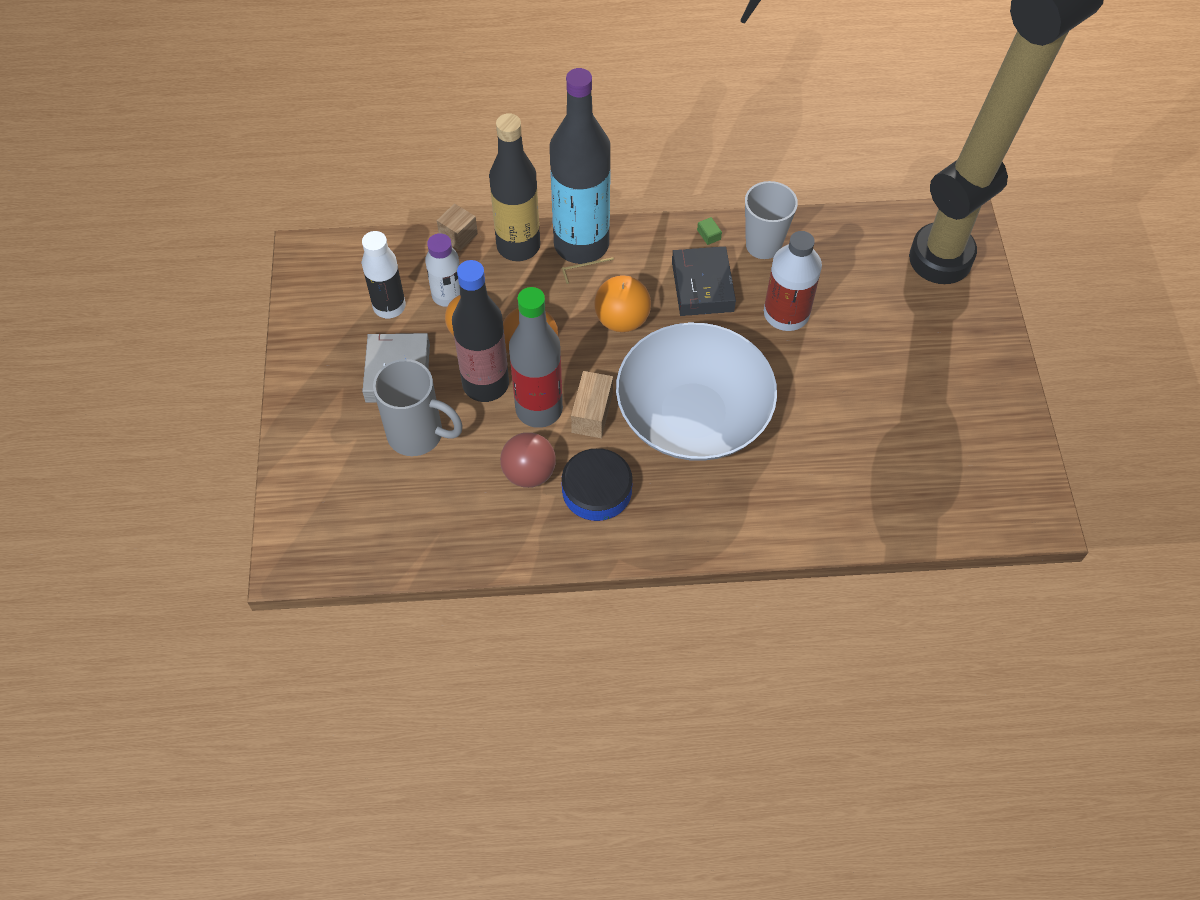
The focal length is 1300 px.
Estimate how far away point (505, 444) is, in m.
1.560
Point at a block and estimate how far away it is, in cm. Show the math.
Location: (592, 404)
Edges: (584, 434), (599, 374)
Apparent size = √((599 - 584)² + (434 - 374)²) = 62 px
Actual size ≈ 7.7 cm
Depth = focal length · actual size / apparent size = 1300 · 7.7 / 62 = 161.5 cm
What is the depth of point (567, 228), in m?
1.698
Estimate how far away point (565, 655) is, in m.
2.235
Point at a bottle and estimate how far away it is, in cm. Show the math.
Location: (793, 283)
Edges: (770, 276), (816, 285)
Apparent size = √((816 - 770)² + (285 - 276)²) = 47 px
Actual size ≈ 5.8 cm
Depth = focal length · actual size / apparent size = 1300 · 5.8 / 47 = 160.4 cm
